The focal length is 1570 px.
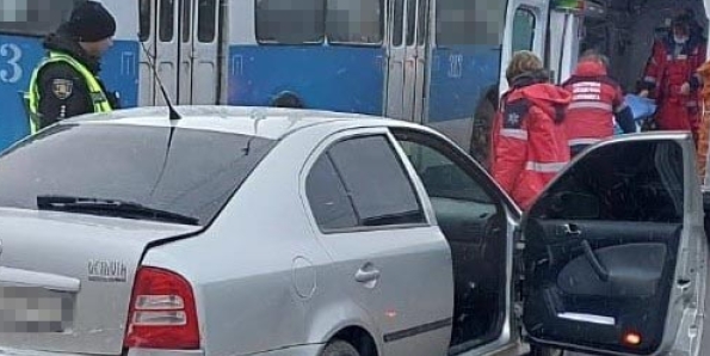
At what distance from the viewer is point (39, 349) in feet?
17.2

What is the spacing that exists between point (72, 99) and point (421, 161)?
2515mm

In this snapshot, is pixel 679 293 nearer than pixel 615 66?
Yes

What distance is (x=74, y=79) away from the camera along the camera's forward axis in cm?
878

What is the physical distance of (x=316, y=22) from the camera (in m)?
14.9

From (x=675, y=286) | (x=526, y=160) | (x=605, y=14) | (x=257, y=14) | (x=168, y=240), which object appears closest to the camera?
(x=168, y=240)

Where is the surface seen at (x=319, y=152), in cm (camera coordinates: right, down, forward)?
(-14, -10, 616)

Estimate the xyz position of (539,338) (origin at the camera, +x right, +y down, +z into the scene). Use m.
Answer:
(0.83, 0.72, 7.12)

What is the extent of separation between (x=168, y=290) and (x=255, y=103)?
28.4 ft

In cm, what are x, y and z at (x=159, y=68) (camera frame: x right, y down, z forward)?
(-150, -84, 1205)

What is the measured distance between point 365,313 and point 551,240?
1.48 m

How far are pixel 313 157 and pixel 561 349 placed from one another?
174cm

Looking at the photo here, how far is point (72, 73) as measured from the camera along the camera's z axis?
8792 mm

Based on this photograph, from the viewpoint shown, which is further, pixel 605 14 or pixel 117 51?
pixel 605 14

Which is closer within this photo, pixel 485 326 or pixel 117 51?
pixel 485 326

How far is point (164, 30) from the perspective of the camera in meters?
12.2

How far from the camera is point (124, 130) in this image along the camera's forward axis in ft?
20.7

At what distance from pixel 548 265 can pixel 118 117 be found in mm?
2064

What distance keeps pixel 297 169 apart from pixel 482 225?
1564mm

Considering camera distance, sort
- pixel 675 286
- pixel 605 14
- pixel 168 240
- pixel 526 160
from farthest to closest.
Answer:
pixel 605 14 → pixel 526 160 → pixel 675 286 → pixel 168 240

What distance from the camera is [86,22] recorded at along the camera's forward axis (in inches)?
350

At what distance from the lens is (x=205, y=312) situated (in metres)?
5.19

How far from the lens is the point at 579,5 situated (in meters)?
14.8
